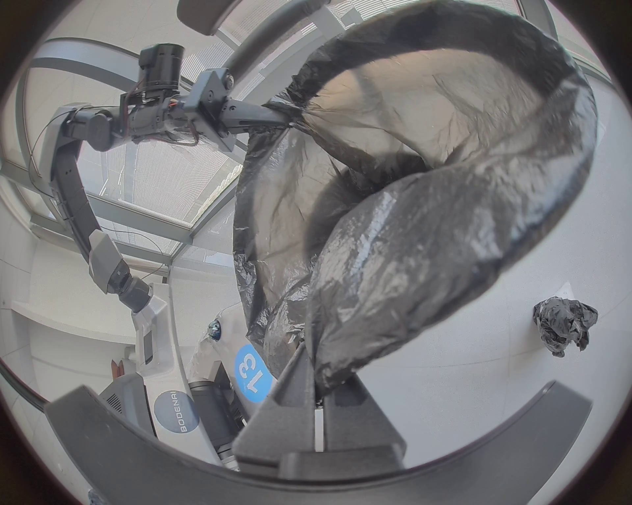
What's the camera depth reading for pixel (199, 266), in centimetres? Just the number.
126.8

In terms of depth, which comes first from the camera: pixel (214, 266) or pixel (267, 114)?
pixel (267, 114)

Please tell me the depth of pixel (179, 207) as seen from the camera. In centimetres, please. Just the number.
124.6

